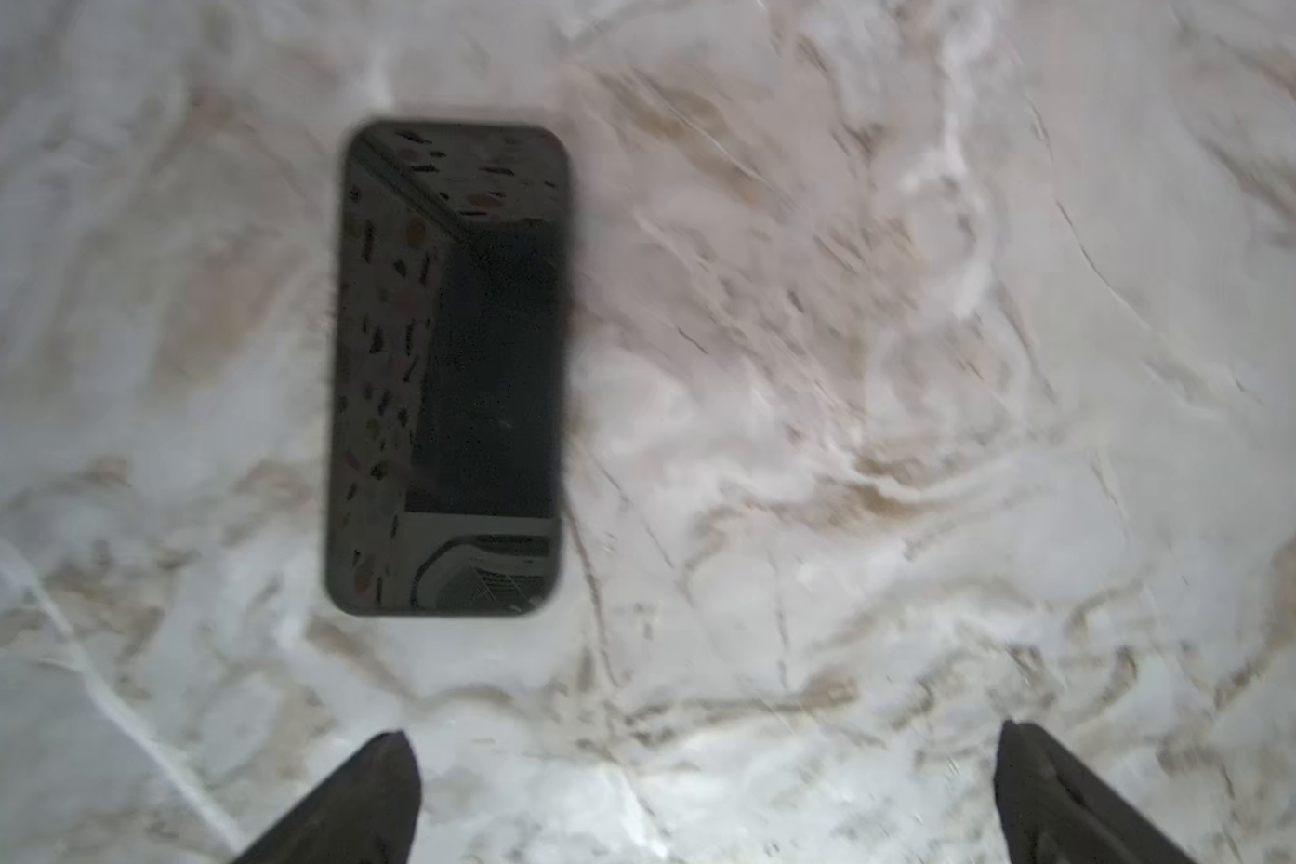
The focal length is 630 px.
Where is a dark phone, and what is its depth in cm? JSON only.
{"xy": [449, 366], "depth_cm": 20.8}
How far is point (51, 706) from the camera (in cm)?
19.9
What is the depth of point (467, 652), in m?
0.207
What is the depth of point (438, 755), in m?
0.204
